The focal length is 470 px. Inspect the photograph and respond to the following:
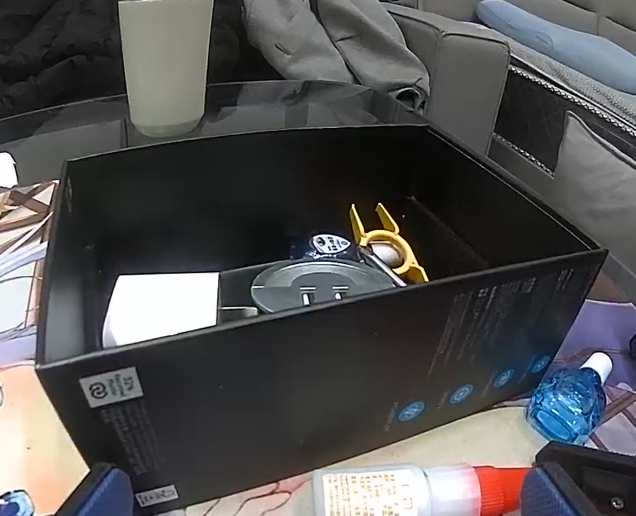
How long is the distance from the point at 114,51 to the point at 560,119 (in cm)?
91.4

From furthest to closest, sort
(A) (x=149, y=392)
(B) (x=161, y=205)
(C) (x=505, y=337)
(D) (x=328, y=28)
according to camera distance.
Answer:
(D) (x=328, y=28) → (B) (x=161, y=205) → (C) (x=505, y=337) → (A) (x=149, y=392)

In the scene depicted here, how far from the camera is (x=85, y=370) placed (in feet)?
0.28

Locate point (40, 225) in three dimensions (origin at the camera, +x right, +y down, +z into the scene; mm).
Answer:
(-178, -27, 263)

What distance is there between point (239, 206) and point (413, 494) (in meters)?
0.14

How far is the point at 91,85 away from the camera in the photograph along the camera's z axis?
738mm

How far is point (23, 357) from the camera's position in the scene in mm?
173

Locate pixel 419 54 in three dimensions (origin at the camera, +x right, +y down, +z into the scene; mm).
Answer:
(211, -441, 913)

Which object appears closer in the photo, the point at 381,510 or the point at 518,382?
the point at 381,510

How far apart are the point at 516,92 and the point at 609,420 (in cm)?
102.5

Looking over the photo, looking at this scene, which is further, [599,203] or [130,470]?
[599,203]

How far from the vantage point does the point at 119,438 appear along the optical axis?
0.10 m

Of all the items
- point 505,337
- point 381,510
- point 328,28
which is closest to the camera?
point 381,510

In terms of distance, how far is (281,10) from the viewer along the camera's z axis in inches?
31.82

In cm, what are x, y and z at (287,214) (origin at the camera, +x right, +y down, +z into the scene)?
(-1.5, -2.1, 22.3)

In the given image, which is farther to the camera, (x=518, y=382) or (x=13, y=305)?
(x=13, y=305)

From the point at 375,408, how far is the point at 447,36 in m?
0.89

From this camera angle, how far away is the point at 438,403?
151 millimetres

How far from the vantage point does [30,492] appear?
0.404 feet

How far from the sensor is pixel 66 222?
0.476ft

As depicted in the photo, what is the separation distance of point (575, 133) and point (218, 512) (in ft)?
2.70

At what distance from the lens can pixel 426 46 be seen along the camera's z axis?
0.89m

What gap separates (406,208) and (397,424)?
0.430 ft
